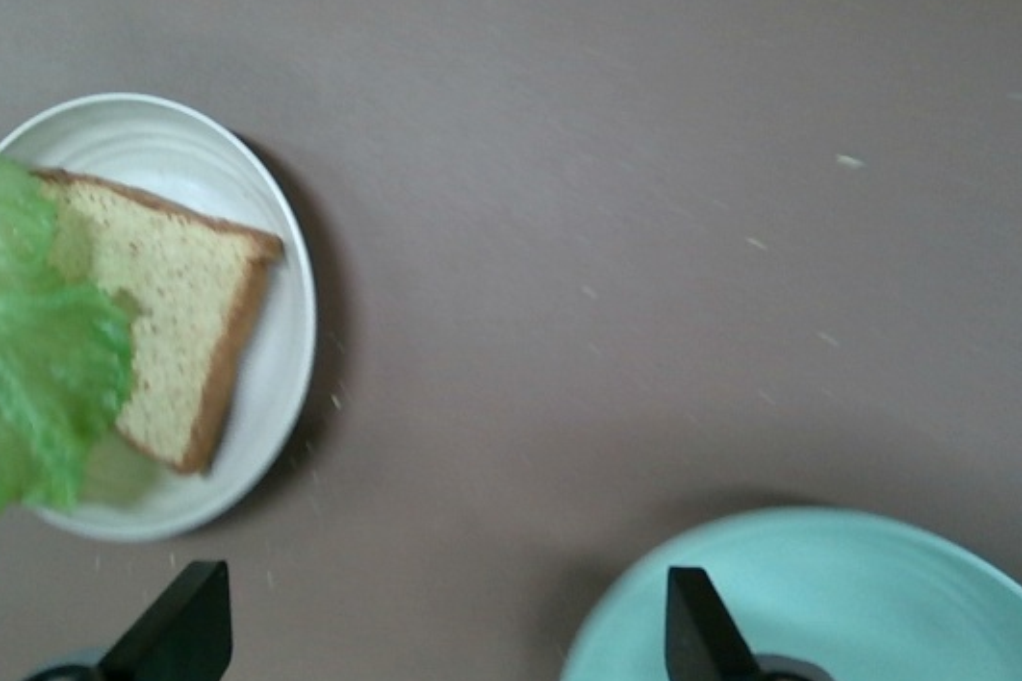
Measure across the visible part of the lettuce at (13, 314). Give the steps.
Actual size ≈ 15.0 cm
Edge pixels: (5, 505), (20, 165)
Size in the image = √((20 - 5)² + (505 - 165)²) = 340 px
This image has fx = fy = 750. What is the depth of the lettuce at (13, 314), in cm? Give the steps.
Distance from the camera = focal length × actual size / size in the image = 750 × 15.0 / 340 = 33.1 cm
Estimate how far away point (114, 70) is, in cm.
36.2
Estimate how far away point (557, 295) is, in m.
0.31
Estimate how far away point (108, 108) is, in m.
0.34
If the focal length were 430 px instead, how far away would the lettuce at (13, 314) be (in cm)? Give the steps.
Distance from the camera = focal length × actual size / size in the image = 430 × 15.0 / 340 = 19.0 cm
